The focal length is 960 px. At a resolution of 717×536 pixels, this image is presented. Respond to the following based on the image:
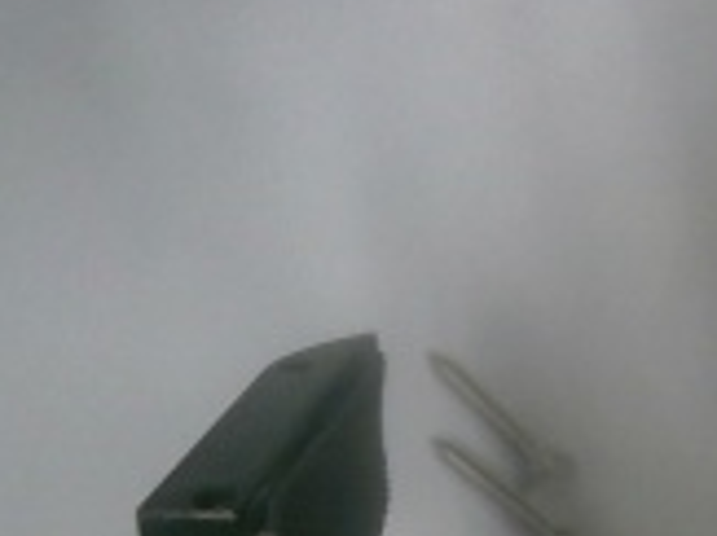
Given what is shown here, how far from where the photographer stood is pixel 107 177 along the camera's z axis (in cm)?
15.5

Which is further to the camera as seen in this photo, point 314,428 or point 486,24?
point 486,24

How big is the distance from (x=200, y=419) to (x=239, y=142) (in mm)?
41

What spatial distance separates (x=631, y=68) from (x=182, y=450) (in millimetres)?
87

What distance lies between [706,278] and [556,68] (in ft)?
0.128

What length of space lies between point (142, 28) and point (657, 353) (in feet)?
0.300

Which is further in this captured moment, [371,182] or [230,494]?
[371,182]

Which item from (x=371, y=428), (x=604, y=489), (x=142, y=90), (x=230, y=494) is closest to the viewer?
(x=230, y=494)

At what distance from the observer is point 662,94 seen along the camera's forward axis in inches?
5.52

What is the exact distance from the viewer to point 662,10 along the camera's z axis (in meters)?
0.142

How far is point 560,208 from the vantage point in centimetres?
14.0

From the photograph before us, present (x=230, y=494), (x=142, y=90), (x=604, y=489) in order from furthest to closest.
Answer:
(x=142, y=90)
(x=604, y=489)
(x=230, y=494)

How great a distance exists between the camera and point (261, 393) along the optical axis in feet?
0.291

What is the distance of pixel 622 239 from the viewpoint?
0.138 metres

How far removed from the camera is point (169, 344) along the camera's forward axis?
0.148 metres

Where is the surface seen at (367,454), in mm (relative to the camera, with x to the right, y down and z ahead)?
(1, 18, 92)

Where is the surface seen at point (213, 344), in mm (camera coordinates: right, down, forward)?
(-20, 12, 147)

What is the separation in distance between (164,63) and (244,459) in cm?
9.4

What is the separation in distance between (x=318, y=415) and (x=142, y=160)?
0.262 feet

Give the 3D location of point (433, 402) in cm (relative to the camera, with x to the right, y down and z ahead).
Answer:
(1.1, 1.9, 13.9)

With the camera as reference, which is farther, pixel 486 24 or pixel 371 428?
pixel 486 24

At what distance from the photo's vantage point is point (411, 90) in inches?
5.82

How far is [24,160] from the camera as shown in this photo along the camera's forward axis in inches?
6.20
